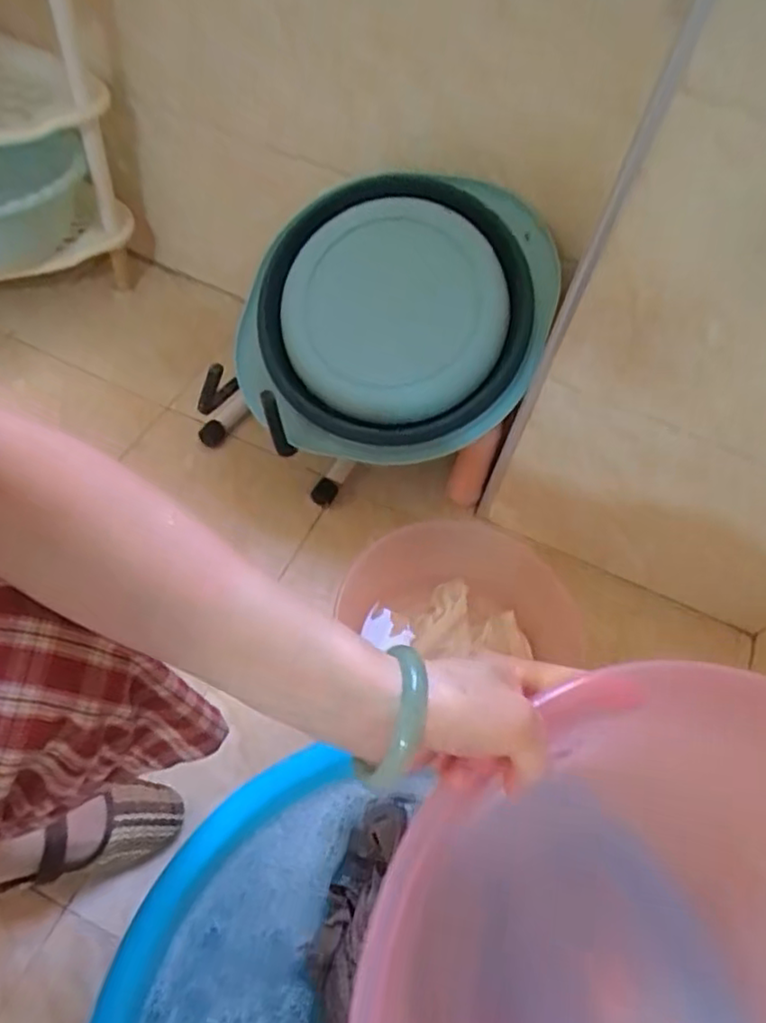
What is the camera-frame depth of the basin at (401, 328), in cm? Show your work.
Opposite edges: (241, 314), (555, 314)
Real size parallel to the image plane ≈ 38.6 cm
Size in pixels = 555 - 241 = 314 px
Focal length ≈ 660 px
Depth = focal length · real size / size in pixels = 660 · 38.6 / 314 = 81.1 cm
